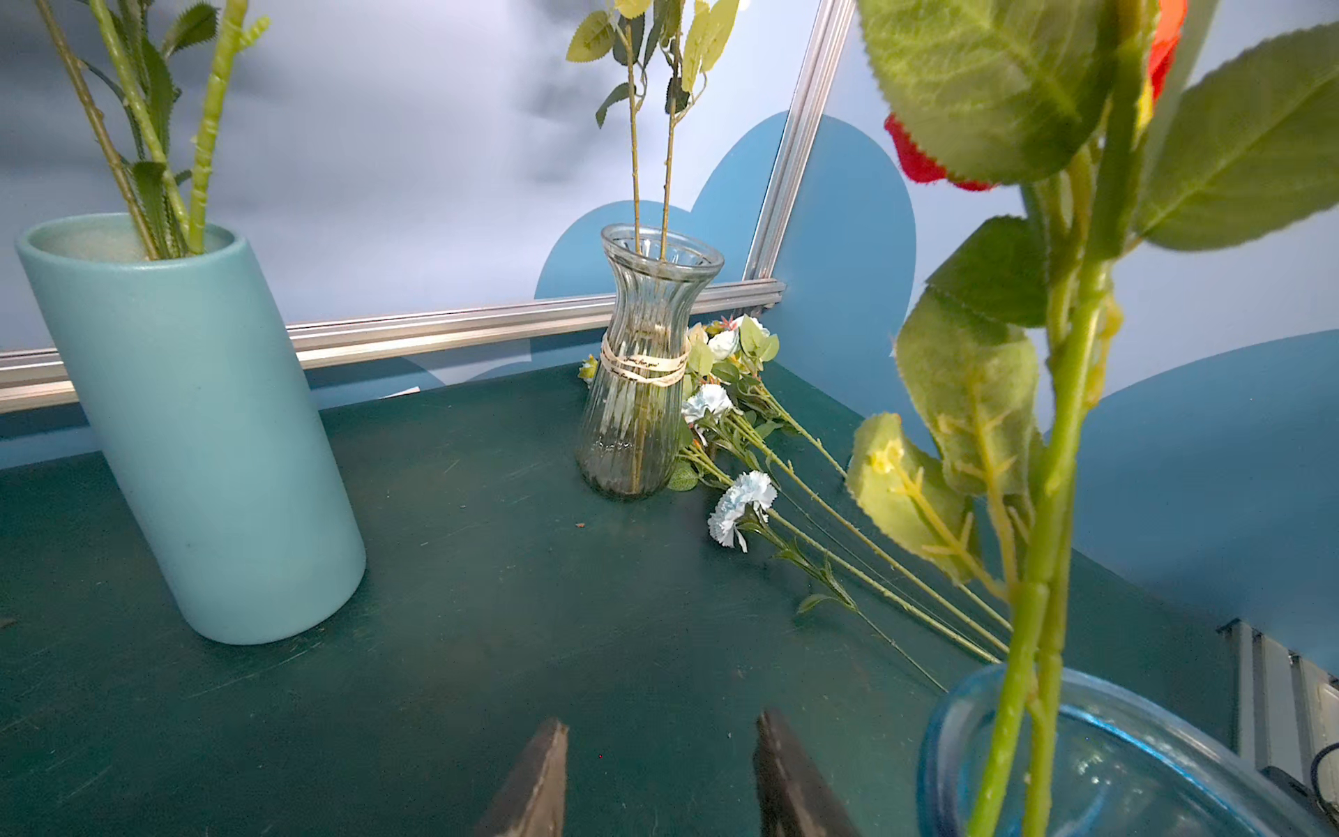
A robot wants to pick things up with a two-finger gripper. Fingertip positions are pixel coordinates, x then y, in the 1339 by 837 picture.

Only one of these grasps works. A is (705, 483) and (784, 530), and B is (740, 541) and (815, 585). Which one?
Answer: A

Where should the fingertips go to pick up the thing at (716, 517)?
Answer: [[716, 499], [810, 544]]

